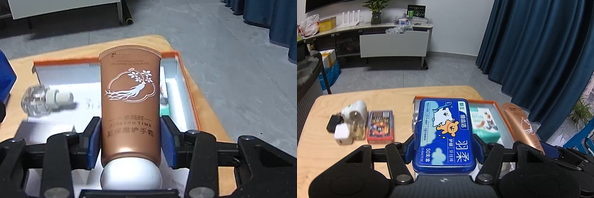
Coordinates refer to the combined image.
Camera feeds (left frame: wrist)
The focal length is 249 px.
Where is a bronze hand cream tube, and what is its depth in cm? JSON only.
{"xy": [130, 105], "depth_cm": 13.4}
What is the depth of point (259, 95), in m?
0.863
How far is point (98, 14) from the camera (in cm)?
161.6
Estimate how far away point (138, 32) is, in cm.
136.5
